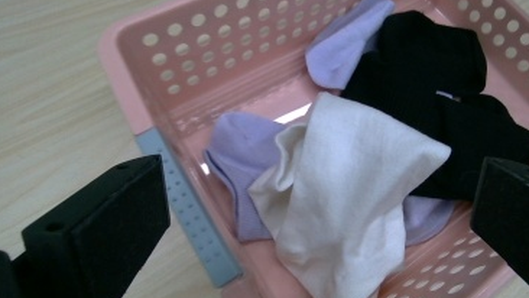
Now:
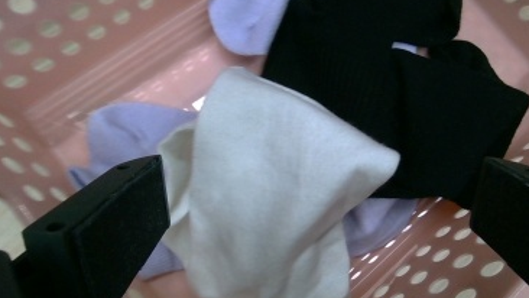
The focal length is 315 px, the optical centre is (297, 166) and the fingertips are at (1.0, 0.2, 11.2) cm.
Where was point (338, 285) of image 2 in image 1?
[397, 252]
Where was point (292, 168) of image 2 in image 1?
[376, 153]
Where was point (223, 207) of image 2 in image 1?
[323, 178]
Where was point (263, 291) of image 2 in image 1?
[346, 243]
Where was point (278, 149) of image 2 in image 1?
[365, 141]
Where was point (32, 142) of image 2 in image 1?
[173, 132]
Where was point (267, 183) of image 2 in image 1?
[356, 164]
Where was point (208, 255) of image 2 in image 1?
[302, 218]
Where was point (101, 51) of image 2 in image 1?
[227, 76]
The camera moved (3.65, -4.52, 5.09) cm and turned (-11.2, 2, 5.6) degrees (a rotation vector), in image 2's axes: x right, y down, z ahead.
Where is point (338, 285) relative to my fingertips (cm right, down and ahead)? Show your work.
In image 1: (397, 252)
Lens distortion: small
With the camera's turn undone = (397, 252) rotated by (11.2, -2, -5.6) degrees = (387, 179)
Parallax in y = 179 − 285 = -106 px
Pixels from centre = 179 − 166 = 13 px
Depth = (focal length × move down − pixels from centre × move ahead) ÷ parallax = (315 × (-4.52) − 13 × 5.09) ÷ (-106) = (-1423.8 − 66.17) ÷ (-106) = -1489.97 ÷ (-106) = 14.1 cm
Right of the camera = (x − centre x) × depth ÷ focal length = (338 − 297) × 14.1 ÷ 315 = 1.8 cm
Down from the camera = (y − centre y) × depth ÷ focal length = (285 − 166) × 14.1 ÷ 315 = 5.3 cm
Offset = (right, down, depth) − fingertips = (1.8, 5.3, 14.1) − (1.0, 0.2, 11.2) = (0.8, 5.1, 2.9) cm
Would the fingertips close on that exact spot? no
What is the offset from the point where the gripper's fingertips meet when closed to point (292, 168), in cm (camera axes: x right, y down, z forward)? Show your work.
In image 1: (376, 153)
Lens distortion: small
With the camera's turn undone = (376, 153) rotated by (11.2, -2, -5.6) degrees = (362, 83)
Parallax in y = 83 − 168 = -85 px
Pixels from centre = 83 − 166 = -83 px
Depth = (focal length × move down − pixels from centre × move ahead) ÷ parallax = (315 × (-4.52) − (-83) × 5.09) ÷ (-85) = (-1423.8 − (-422.47)) ÷ (-85) = -1001.33 ÷ (-85) = 11.8 cm
Right of the camera = (x − centre x) × depth ÷ focal length = (292 − 297) × 11.8 ÷ 315 = -0.2 cm
Down from the camera = (y − centre y) × depth ÷ focal length = (168 − 166) × 11.8 ÷ 315 = 0.1 cm
Offset = (right, down, depth) − fingertips = (-0.2, 0.1, 11.8) − (1.0, 0.2, 11.2) = (-1.2, -0.1, 0.6) cm
Would the fingertips close on that exact spot? maybe
